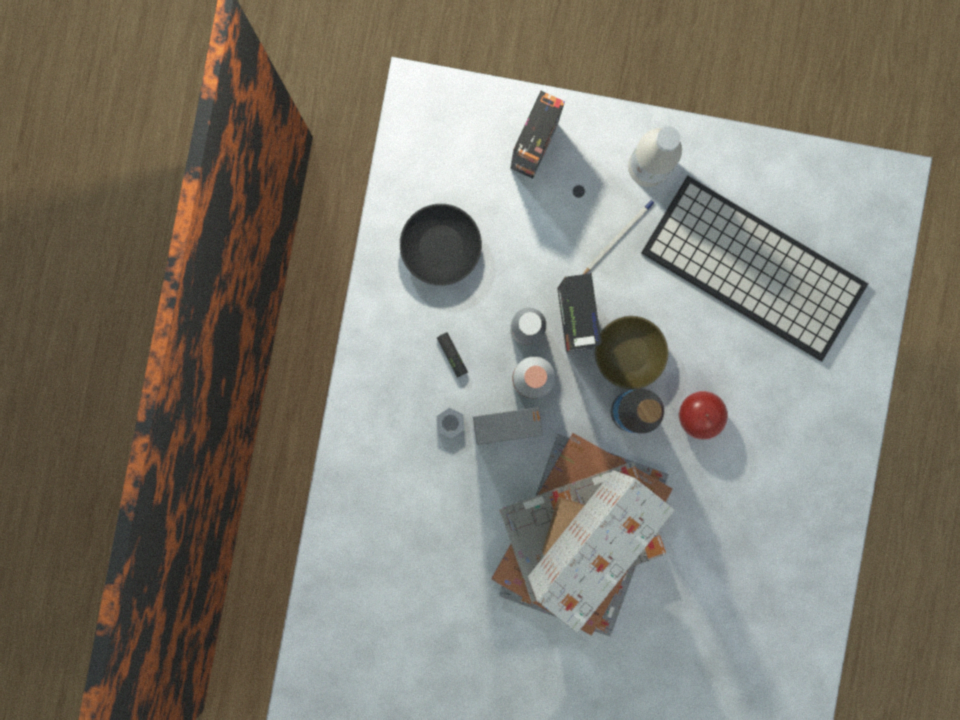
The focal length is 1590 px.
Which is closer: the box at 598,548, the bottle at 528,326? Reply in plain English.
Of the two, the box at 598,548 and the bottle at 528,326, the one nearest the camera is the box.
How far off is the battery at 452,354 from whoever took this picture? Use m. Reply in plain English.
Along the camera's viewing axis, the battery at 452,354 is 2.25 m out.
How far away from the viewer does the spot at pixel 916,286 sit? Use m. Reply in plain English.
As far as I can tell, the spot at pixel 916,286 is 3.21 m from the camera.
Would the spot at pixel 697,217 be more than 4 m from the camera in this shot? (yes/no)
no
